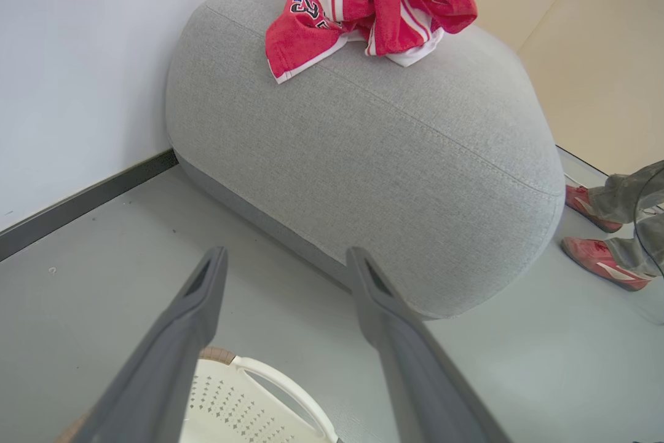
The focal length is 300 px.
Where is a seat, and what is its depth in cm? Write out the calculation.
Location: (379, 160)
Opposite edges: (174, 49), (558, 220)
Size in pixels = √((558 − 174)² + (220 − 49)²) = 420 px
Actual size ≈ 51.6 cm
Depth = focal length × actual size ÷ size in pixels = 300 × 51.6 ÷ 420 = 36.9 cm
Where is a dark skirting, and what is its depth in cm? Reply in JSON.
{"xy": [54, 215], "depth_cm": 43.3}
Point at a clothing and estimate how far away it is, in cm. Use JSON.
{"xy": [367, 19], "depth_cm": 32.9}
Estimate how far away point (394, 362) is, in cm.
6.8
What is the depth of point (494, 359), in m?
0.55
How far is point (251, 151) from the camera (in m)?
0.41
